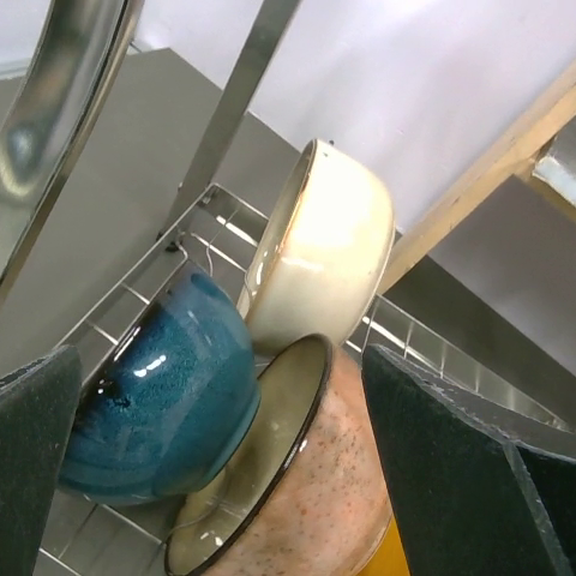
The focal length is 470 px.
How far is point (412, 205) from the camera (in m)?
0.602
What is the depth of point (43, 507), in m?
0.120
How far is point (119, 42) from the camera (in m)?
0.115
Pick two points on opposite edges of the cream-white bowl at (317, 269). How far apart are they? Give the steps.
Actual size ≈ 11.7 cm
Opposite edges: (283, 348), (361, 165)
Size in the image = √((361 − 283)² + (348 − 165)²) = 199 px
